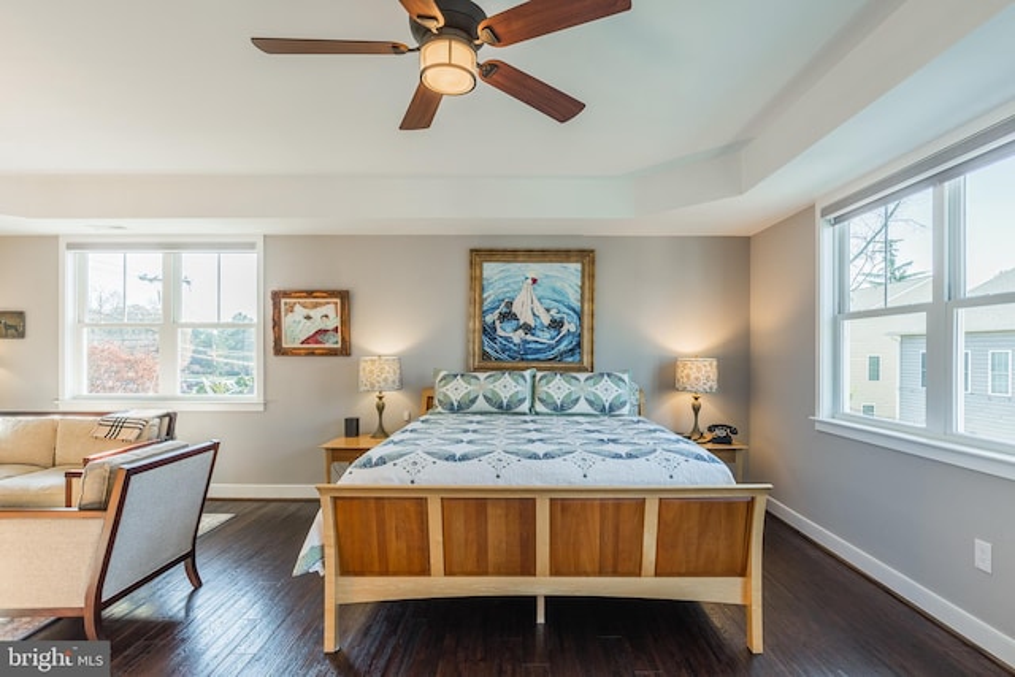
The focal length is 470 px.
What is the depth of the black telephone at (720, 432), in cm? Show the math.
Edge pixels: (705, 432), (737, 434)
Physical size across the view ~ 26.1 cm
Size in the image = sqrt((737 - 705)**2 + (434 - 432)**2) = 32 px
Distance from the camera = focal length * physical size / size in the image = 470 * 26.1 / 32 = 383.3 cm
